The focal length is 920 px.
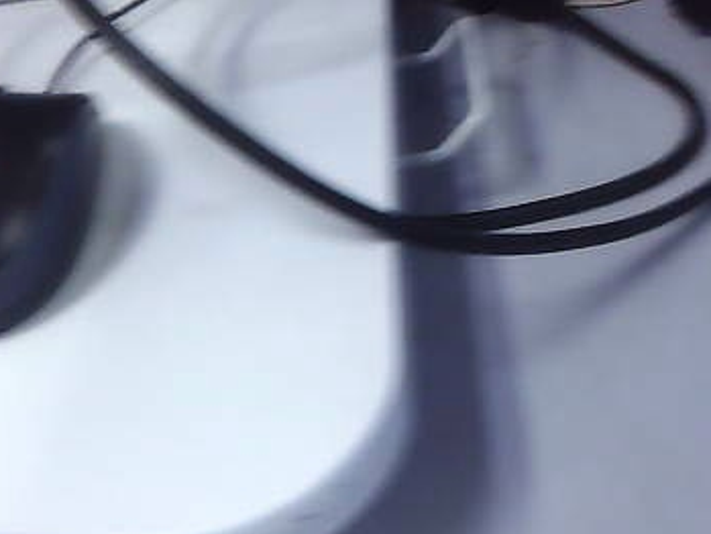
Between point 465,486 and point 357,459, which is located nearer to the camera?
point 357,459

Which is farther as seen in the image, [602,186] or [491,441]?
[602,186]

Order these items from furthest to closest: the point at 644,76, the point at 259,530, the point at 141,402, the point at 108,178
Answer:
the point at 644,76
the point at 108,178
the point at 141,402
the point at 259,530

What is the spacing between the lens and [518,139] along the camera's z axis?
15.25 inches

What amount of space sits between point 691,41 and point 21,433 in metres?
0.359

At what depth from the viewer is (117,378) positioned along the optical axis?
211mm

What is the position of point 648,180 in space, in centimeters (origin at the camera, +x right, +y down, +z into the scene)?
(10.9, -3.2, 34.8)

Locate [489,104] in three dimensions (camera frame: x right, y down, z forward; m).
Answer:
(0.059, -0.071, 0.411)

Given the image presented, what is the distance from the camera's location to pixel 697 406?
0.844 ft

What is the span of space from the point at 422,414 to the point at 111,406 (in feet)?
0.315

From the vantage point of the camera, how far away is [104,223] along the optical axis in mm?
262

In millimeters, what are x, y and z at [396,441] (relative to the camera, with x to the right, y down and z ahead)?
(9, 37, 196)

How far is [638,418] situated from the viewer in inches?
10.04

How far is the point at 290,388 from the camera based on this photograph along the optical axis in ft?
0.658

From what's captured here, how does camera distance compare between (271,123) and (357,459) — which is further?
(271,123)

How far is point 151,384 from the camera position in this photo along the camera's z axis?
20.8cm

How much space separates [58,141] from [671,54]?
0.972ft

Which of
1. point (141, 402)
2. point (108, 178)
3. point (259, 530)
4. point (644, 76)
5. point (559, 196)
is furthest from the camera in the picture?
point (644, 76)

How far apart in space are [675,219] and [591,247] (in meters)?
0.033

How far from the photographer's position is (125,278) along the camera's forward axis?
0.241 metres

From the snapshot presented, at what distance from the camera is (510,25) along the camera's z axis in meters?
0.474

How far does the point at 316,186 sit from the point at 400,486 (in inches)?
3.24

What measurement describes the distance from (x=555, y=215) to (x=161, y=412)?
171 mm
